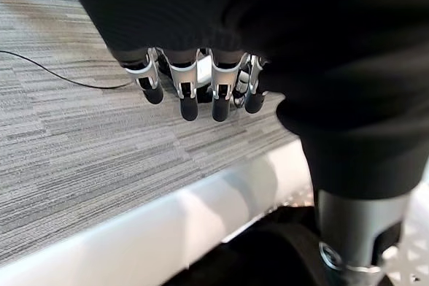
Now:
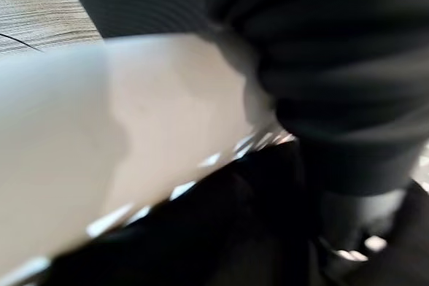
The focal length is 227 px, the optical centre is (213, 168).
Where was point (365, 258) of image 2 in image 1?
on the gripper
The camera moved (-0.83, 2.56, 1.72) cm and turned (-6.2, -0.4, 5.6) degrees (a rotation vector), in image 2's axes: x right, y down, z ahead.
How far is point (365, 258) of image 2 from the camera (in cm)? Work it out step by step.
In image 1: it moves with the camera, so can't triangulate
Depth by eye: about 8.5 cm
